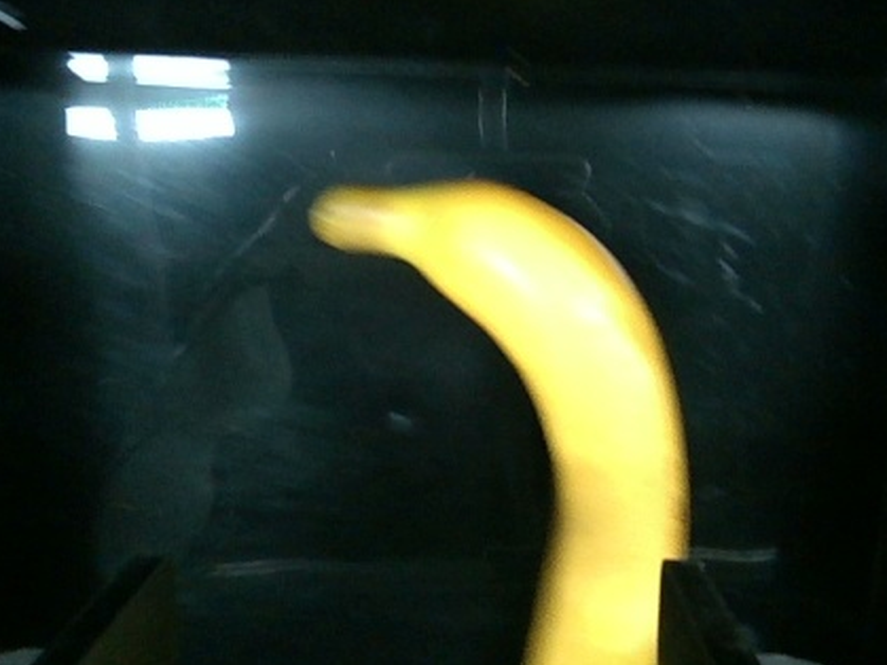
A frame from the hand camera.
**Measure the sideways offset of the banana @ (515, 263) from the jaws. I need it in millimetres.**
right 22

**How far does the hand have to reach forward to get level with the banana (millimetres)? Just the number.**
54

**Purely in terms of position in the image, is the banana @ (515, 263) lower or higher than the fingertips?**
higher

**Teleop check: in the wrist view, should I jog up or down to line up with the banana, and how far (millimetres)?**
up 65

